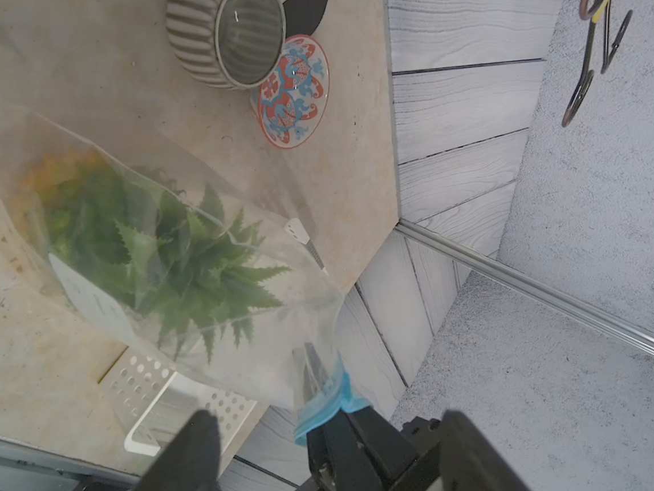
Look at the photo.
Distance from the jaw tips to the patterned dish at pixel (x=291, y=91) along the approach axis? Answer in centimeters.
Approximately 40.5 centimeters.
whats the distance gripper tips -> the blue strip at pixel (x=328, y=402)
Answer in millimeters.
My estimate: 122 millimeters.
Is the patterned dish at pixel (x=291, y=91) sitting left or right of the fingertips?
left
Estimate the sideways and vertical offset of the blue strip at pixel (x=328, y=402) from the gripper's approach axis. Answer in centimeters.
Move the gripper 0.5 centimeters right and 9.3 centimeters down.
